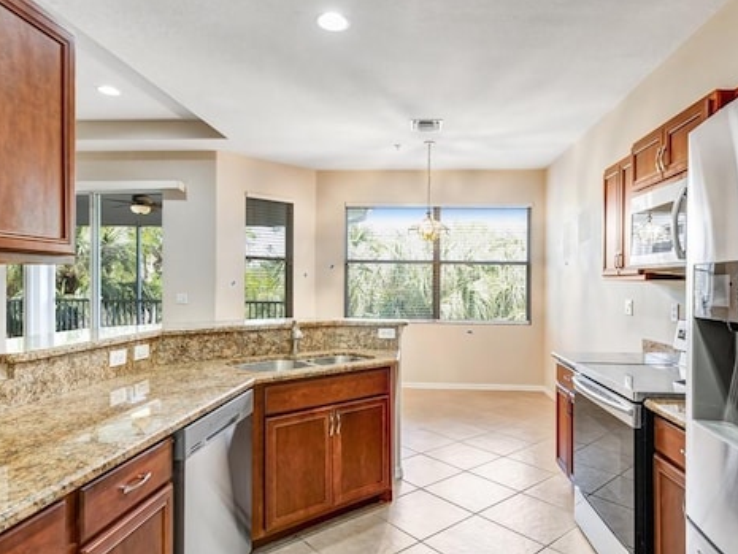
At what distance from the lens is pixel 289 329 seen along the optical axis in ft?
10.7

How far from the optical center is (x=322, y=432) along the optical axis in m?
2.74

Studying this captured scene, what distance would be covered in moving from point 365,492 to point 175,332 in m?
1.46

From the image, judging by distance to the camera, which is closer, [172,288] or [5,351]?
[5,351]

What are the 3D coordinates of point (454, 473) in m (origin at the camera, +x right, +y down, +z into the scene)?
(0.63, 1.45, 3.57)

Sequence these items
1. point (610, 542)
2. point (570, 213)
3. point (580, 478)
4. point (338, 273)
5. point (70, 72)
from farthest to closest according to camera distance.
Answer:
point (338, 273), point (570, 213), point (580, 478), point (610, 542), point (70, 72)

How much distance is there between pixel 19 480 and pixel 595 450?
2.35 metres

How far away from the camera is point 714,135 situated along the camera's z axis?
133 cm

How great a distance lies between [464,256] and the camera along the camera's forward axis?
254 inches

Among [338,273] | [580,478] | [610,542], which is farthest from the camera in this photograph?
[338,273]

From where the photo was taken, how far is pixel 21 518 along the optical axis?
110cm

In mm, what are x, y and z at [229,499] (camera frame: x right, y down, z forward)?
(-611, 979, 2198)

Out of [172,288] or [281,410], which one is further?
[172,288]

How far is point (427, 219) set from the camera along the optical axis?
531 cm

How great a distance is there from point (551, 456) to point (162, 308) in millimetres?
4332

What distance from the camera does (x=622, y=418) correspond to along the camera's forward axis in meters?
2.10

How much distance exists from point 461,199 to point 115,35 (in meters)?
4.29

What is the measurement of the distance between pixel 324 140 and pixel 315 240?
1.73m

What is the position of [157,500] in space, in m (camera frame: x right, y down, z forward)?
(-0.70, 0.75, 1.68)

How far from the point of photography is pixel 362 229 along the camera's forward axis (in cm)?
659

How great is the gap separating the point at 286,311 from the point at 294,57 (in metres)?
3.58

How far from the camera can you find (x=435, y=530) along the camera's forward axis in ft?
9.03

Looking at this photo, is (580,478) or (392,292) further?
(392,292)
